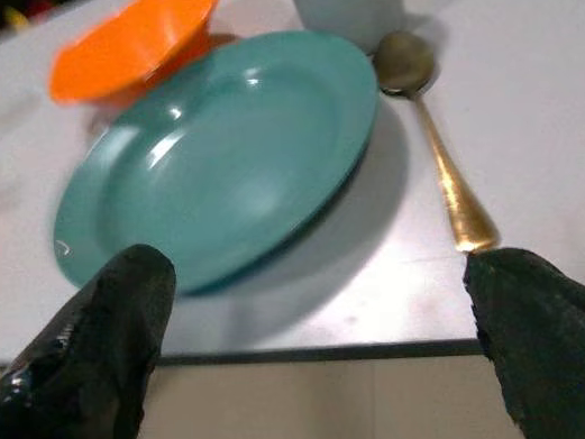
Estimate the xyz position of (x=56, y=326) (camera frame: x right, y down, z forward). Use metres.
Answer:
(-0.035, 0.016, 0.067)

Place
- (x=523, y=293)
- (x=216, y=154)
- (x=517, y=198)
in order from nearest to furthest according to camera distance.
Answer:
(x=523, y=293), (x=517, y=198), (x=216, y=154)

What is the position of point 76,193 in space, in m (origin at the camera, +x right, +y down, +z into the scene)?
(-0.162, -0.019, 0.340)

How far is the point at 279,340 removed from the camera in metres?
0.227

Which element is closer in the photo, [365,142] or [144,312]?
[144,312]

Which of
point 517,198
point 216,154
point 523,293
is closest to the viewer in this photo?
point 523,293

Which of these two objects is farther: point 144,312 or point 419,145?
point 419,145

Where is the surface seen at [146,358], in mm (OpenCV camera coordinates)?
(-26, 25, 81)

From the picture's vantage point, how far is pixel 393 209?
0.241 m

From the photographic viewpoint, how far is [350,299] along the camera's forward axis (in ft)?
0.729

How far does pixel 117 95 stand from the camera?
14.79 inches

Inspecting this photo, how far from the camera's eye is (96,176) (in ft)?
1.145

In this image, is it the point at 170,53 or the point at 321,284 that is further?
the point at 170,53

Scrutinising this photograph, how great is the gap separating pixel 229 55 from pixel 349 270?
215mm

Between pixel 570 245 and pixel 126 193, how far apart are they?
28.9 cm

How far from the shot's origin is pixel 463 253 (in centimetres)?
21.3

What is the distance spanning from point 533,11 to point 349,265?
210mm

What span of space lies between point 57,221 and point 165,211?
79 millimetres

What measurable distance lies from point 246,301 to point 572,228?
16.1 centimetres

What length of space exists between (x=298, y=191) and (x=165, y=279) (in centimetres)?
18.0

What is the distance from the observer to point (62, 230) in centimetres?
31.7

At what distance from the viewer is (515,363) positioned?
0.082 meters

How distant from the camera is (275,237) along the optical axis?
0.746ft
